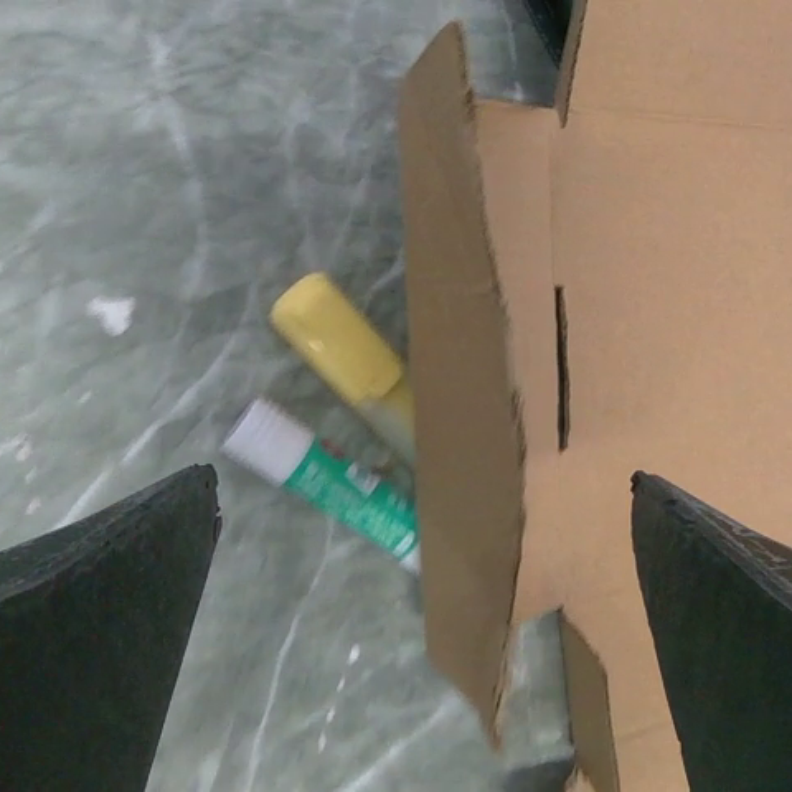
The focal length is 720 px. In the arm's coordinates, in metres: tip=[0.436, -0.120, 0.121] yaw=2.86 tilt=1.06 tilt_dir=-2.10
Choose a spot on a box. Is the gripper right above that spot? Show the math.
Box: pixel (781, 297)
Where the gripper would land: (325, 484)
Error right in the image ~ 0.196 m
Error up in the image ~ 0.083 m
Image right, in the arm's axes = (cos(yaw), sin(yaw)) = (cos(2.86), sin(2.86)) = (-0.961, 0.278)
Image up, in the arm's axes = (-sin(yaw), cos(yaw)) = (-0.278, -0.961)
Move = error right * image right + error up * image up = 0.196 * (-0.961, 0.278) + 0.083 * (-0.278, -0.961) = (-0.211, -0.025) m
Goal = tip + move = (0.436, -0.120) + (-0.211, -0.025) = (0.225, -0.145) m
Distance to move = sqrt((-0.211)**2 + (-0.025)**2) = 0.212 m
Lined up (within 0.02 m)? 0.212 >= 0.02, so no
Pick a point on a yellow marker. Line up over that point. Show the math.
Yellow marker: pixel (320, 322)
Where the gripper would land: (325, 484)
Error right in the image ~ -0.003 m
Error up in the image ~ 0.051 m
Image right, in the arm's axes = (cos(yaw), sin(yaw)) = (cos(2.86), sin(2.86)) = (-0.961, 0.278)
Image up, in the arm's axes = (-sin(yaw), cos(yaw)) = (-0.278, -0.961)
Move = error right * image right + error up * image up = -0.003 * (-0.961, 0.278) + 0.051 * (-0.278, -0.961) = (-0.011, -0.050) m
Goal = tip + move = (0.436, -0.120) + (-0.011, -0.050) = (0.425, -0.170) m
Distance to move = sqrt((-0.011)**2 + (-0.050)**2) = 0.051 m
Already lined up (within 0.02 m)? 0.051 >= 0.02, so no
